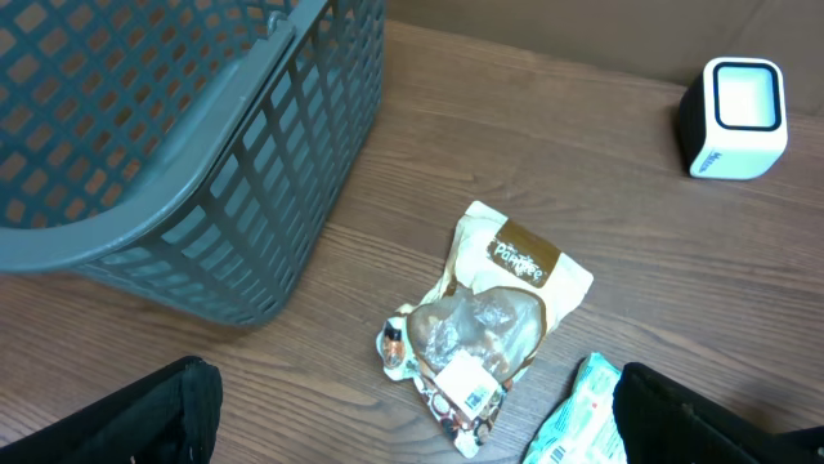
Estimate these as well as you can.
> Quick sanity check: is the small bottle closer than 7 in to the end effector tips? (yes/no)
No.
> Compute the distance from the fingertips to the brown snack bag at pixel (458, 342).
12.0 in.
